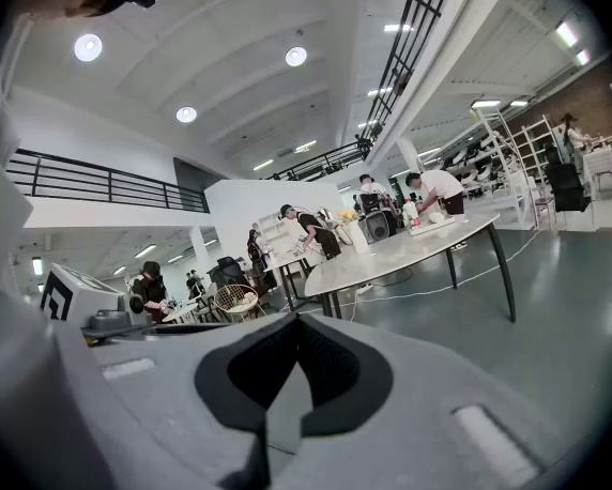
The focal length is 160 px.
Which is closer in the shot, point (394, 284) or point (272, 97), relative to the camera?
point (394, 284)

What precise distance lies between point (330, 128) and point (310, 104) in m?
2.259

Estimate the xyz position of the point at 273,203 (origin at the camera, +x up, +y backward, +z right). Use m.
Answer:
(1.197, -4.521, -0.944)

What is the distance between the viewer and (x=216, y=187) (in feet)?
15.639

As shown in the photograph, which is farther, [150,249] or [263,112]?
[263,112]

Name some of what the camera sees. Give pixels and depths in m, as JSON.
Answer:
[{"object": "vase", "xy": [358, 233], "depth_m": 1.156}]

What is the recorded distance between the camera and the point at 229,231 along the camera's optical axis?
480.5 centimetres

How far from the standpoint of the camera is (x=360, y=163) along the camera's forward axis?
5664 mm

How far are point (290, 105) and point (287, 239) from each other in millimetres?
5642

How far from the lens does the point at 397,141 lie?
10.870ft

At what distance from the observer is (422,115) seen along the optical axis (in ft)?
7.618

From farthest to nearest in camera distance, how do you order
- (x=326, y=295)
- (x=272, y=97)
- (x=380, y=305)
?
1. (x=272, y=97)
2. (x=380, y=305)
3. (x=326, y=295)

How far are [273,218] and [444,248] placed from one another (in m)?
4.309

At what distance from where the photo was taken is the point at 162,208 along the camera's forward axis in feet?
10.147

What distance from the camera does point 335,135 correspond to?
7.550m

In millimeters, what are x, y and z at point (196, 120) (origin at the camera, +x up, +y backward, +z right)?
(4600, -4232, -4027)

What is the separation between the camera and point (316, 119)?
650.0cm

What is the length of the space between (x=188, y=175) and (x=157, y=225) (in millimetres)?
3157
